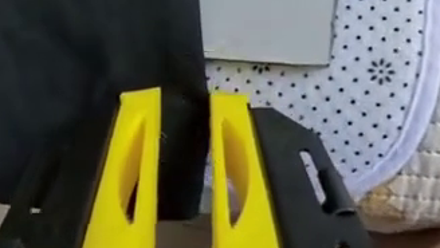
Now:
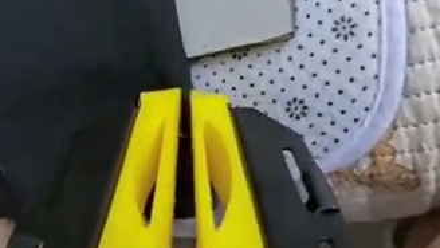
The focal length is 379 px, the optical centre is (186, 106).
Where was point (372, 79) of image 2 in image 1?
[394, 129]
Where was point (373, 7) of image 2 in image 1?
[415, 58]
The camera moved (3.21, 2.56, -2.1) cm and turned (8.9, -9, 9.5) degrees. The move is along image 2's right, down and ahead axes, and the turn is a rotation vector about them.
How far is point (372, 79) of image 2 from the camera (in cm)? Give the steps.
Match in image 1: (394, 129)
Lens distortion: too large to triangulate
Depth ≈ 14.8 cm
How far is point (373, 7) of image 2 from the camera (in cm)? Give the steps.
Match in image 1: (415, 58)
Lens distortion: too large to triangulate
Depth ≈ 14.7 cm
